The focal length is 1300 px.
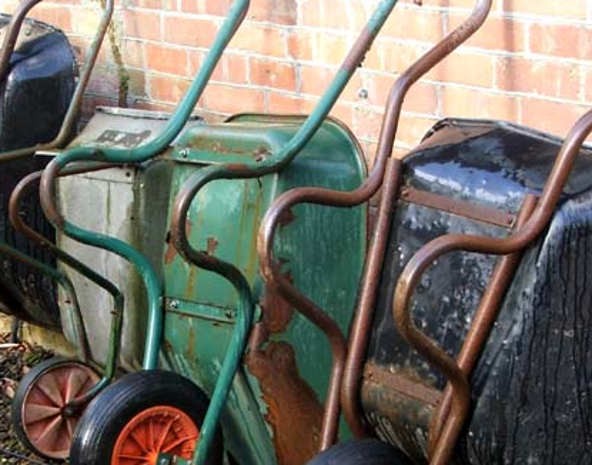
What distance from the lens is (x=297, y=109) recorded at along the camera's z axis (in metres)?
3.94

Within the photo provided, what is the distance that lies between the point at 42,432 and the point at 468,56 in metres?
1.72

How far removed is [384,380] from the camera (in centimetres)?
298

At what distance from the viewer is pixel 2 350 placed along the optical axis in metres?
4.94

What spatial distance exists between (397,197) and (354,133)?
792 millimetres

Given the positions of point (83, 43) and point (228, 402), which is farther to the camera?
point (83, 43)

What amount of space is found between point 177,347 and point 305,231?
20.6 inches

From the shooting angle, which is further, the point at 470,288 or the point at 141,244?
the point at 141,244

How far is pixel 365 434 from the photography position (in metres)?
3.08

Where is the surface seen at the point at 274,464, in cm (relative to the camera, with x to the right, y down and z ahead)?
(-6, 61, 343)

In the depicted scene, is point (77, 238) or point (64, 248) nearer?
point (77, 238)

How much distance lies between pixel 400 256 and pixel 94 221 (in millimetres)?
1155

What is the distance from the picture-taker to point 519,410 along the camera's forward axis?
9.00ft

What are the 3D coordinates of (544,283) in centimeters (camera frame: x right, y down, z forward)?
(51, 10, 269)

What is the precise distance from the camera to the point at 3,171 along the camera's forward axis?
165 inches

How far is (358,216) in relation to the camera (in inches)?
134

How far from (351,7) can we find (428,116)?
41 centimetres

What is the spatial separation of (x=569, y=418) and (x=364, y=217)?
87 centimetres

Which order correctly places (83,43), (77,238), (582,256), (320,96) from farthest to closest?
(83,43)
(320,96)
(77,238)
(582,256)

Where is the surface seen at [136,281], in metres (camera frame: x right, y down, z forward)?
(-0.46, 0.14, 3.72)

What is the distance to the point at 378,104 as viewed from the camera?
3713mm

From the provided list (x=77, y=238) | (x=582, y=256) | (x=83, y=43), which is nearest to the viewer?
(x=582, y=256)

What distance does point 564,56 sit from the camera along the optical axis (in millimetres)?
3225
